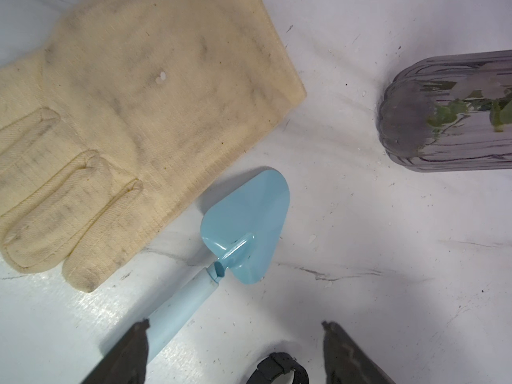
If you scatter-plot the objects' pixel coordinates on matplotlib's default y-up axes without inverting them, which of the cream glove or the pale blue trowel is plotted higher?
the pale blue trowel
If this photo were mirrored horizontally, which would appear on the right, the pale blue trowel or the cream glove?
the cream glove
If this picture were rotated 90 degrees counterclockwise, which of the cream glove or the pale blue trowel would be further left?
the cream glove
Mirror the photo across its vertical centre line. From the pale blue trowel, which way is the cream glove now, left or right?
right
